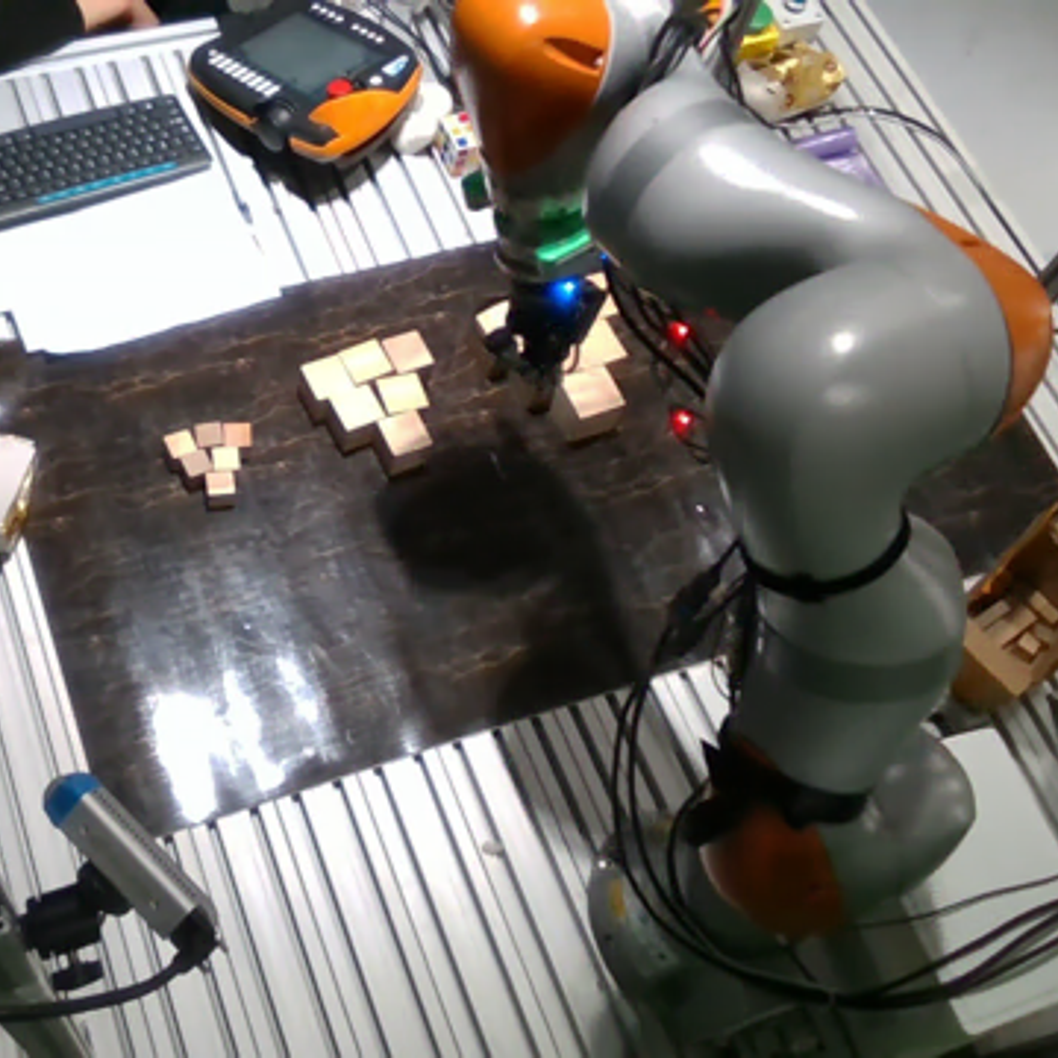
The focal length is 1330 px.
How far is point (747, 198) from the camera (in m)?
0.861
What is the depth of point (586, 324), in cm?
129.7
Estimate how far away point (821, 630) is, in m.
0.866
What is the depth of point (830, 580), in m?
0.829
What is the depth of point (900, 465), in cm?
77.7
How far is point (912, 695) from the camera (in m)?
0.880
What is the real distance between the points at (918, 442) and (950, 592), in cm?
14.0
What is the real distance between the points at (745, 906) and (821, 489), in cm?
35.1
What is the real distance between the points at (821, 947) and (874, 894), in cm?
6.0
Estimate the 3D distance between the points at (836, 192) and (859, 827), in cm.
43.1
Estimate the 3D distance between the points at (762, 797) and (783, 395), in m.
0.322
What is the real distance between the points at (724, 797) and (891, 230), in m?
0.409
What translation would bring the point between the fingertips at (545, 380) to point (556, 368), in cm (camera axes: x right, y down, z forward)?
0.8, -0.9, -2.4
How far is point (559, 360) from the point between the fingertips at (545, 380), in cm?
3.8
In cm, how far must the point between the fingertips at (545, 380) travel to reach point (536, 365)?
4.9
